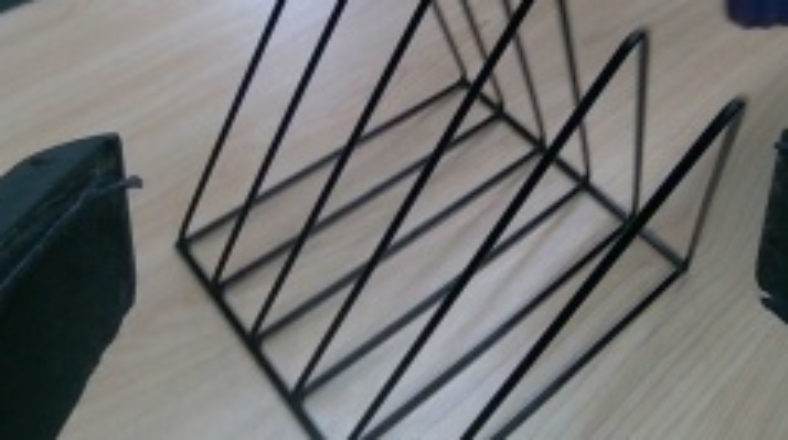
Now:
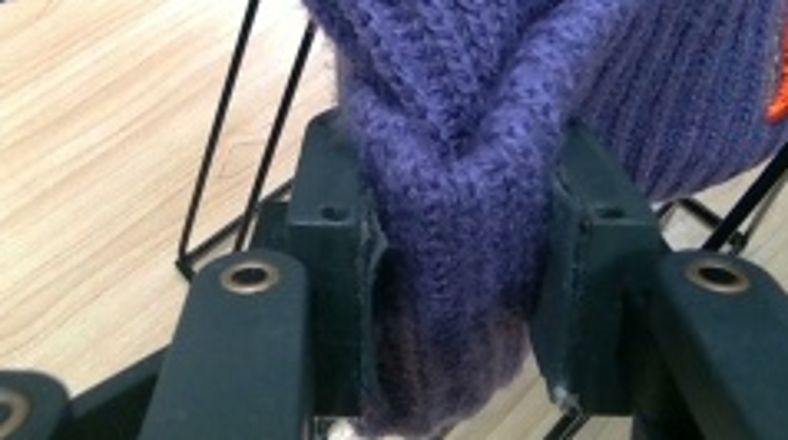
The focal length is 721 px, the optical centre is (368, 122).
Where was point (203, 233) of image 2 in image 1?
[203, 220]
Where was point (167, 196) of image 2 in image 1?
[172, 185]
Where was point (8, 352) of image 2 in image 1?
hidden
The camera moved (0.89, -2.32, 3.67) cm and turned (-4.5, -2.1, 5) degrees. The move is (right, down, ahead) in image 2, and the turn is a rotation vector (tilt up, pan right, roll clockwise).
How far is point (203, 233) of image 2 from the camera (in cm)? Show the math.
Same point in image 1: (203, 220)
Lens distortion: small
Without the rotation = (203, 220) rotated by (4.5, 2.1, -5) degrees = (238, 175)
Disparity in y = 175 − 233 = -58 px
Pixels from centre = 175 − 122 = 53 px
Depth = (focal length × move down − pixels from centre × move ahead) / disparity = (721 × (-2.32) − 53 × 3.67) / (-58) = (-1672.72 − 194.51) / (-58) = -1867.23 / (-58) = 32.2 cm
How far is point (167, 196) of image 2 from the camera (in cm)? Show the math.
Same point in image 1: (172, 185)
Lens distortion: small
Without the rotation = (172, 185) rotated by (4.5, 2.1, -5) degrees = (205, 143)
Disparity in y = 143 − 196 = -53 px
Pixels from centre = 143 − 122 = 21 px
Depth = (focal length × move down − pixels from centre × move ahead) / disparity = (721 × (-2.32) − 21 × 3.67) / (-53) = (-1672.72 − 77.07) / (-53) = -1749.79 / (-53) = 33.0 cm
